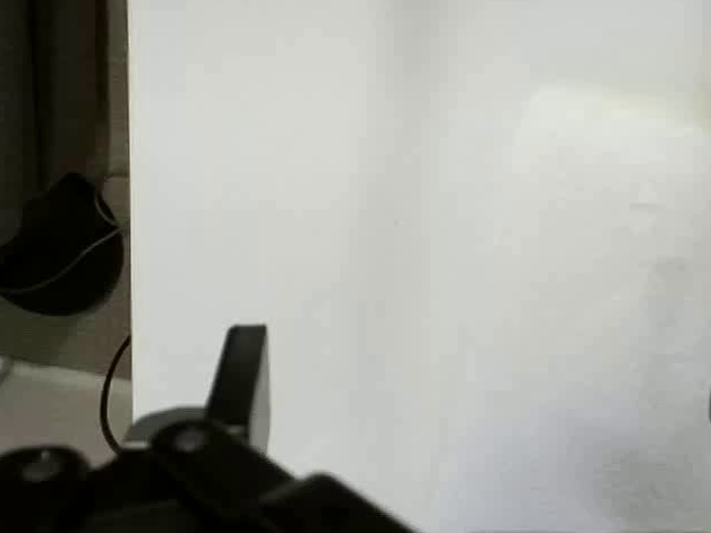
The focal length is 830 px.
What is the depth value of the surface at (x=315, y=100)?
A) 10.0 cm
B) 18.9 cm
C) 35.6 cm
D) 5.3 cm
C
depth from camera for the surface at (x=647, y=220)
A) 22.0 cm
B) 54.9 cm
C) 34.8 cm
D) 14.0 cm
C
Give the depth of the surface at (x=416, y=323) relative to the camera.
A) 38.9 cm
B) 19.4 cm
C) 77.8 cm
A
Depth of the surface at (x=482, y=220) from the viewer?
A) 20.2 cm
B) 36.3 cm
B
For this image, determine the depth of the surface at (x=696, y=78).
A) 32.7 cm
B) 17.4 cm
C) 9.2 cm
A
